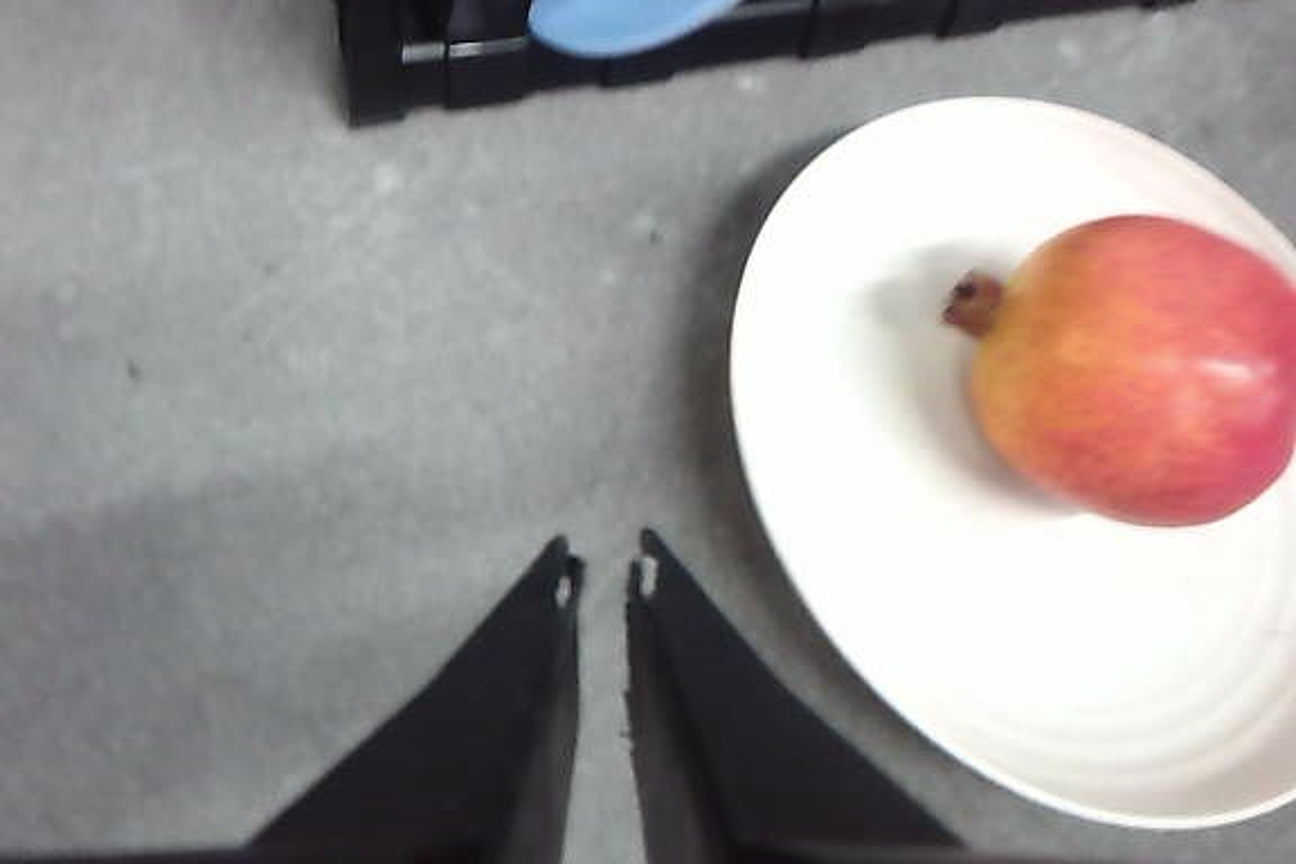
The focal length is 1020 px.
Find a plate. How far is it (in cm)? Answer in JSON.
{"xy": [869, 462], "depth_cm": 28.7}
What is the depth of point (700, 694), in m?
0.088
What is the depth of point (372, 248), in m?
0.288
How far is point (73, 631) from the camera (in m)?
0.233
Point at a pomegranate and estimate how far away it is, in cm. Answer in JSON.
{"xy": [1139, 370], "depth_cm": 23.1}
